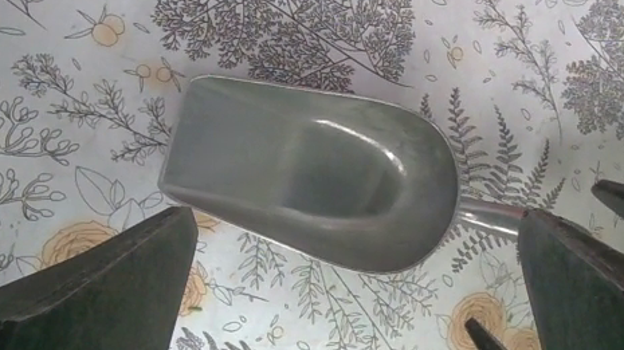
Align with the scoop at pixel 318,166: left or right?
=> Left
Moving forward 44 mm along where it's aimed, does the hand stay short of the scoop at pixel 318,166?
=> Yes
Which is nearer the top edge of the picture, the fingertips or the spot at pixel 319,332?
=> The fingertips
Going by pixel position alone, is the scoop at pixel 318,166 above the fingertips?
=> Yes
